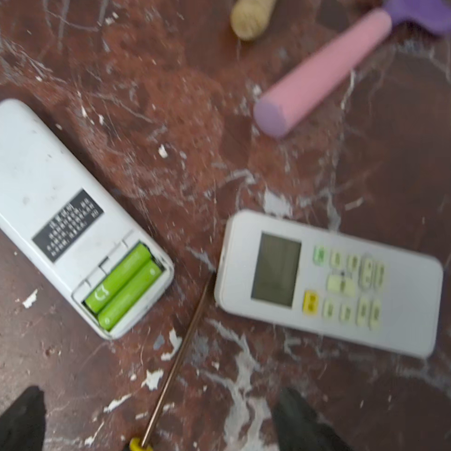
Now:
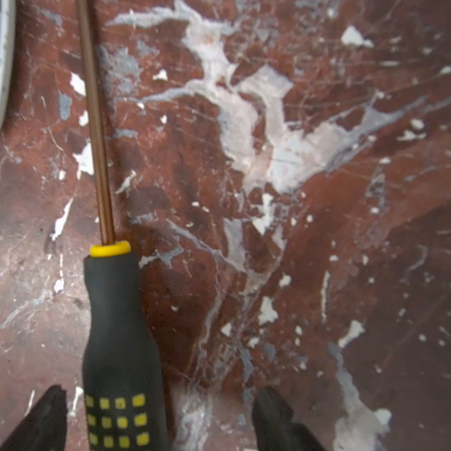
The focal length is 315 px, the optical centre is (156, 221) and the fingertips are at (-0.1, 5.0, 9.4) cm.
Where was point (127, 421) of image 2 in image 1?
out of view
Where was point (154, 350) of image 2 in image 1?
out of view
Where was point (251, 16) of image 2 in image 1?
[270, 370]
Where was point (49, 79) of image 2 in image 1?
[160, 321]
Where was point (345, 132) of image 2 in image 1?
out of view
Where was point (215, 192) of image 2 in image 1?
[208, 445]
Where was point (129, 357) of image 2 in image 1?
out of view
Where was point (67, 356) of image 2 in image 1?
out of view
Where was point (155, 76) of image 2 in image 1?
[213, 363]
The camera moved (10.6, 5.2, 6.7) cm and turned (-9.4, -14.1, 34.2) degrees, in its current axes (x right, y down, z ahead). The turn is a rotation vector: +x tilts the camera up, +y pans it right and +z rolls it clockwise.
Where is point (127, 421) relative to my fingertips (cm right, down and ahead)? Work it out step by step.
In image 1: out of view, so can't triangulate
Depth: about 9.7 cm
Right of the camera: about -0.9 cm
Down from the camera: about 5.7 cm
Offset = (right, down, depth) - fingertips = (-0.9, 5.7, 9.7) - (-0.1, 5.0, 9.4) = (-0.8, 0.7, 0.3) cm
Would the fingertips close on that exact spot? yes
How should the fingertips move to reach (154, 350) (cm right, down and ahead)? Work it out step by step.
In image 1: out of view, so can't triangulate
Depth: about 10.5 cm
Right of the camera: about 0.0 cm
Down from the camera: about 4.0 cm
Offset = (right, down, depth) - fingertips = (0.0, 4.0, 10.5) - (-0.1, 5.0, 9.4) = (0.1, -1.0, 1.1) cm
Would the fingertips close on that exact spot? maybe
